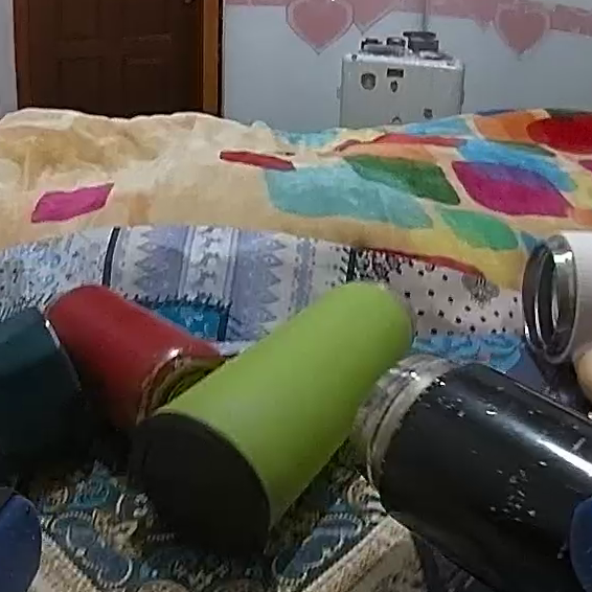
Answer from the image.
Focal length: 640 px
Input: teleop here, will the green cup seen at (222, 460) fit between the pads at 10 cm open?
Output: yes
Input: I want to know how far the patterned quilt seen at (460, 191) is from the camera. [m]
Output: 0.809 m
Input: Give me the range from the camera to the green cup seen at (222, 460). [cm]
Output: 22.3 cm
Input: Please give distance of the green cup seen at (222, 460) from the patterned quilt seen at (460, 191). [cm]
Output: 66.2 cm
